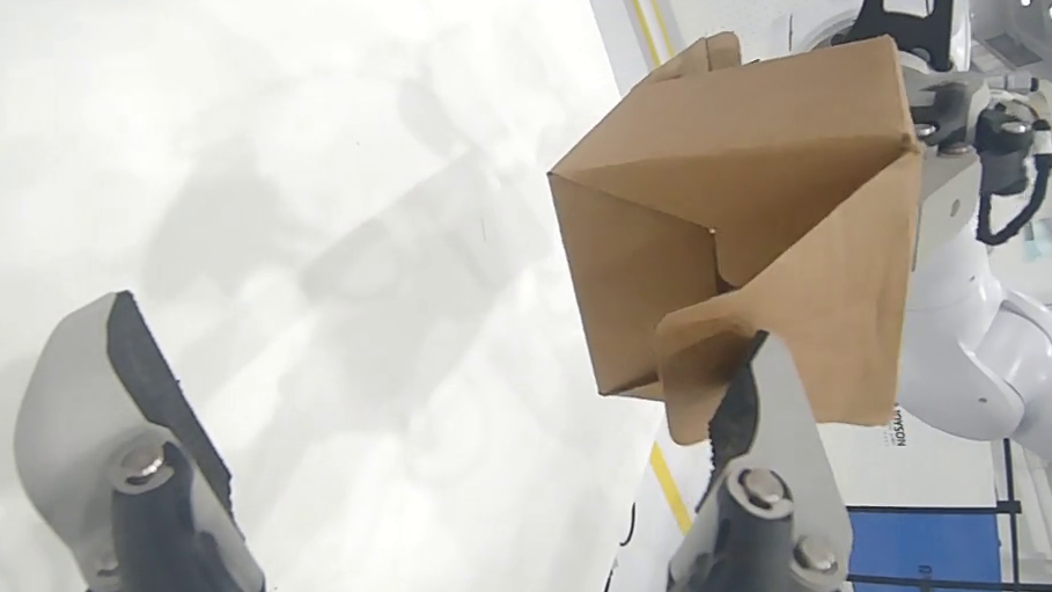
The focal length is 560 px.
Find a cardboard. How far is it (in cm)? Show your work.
Pixel: (733, 199)
Opposite edges: (566, 253), (915, 217)
Apparent size = √((915 − 566)² + (253 − 217)²) = 351 px
True size ≈ 8.1 cm
Distance from the camera = focal length × true size / apparent size = 560 × 8.1 / 351 = 12.9 cm
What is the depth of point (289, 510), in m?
0.231
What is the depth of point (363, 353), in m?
0.276
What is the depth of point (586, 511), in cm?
43.5
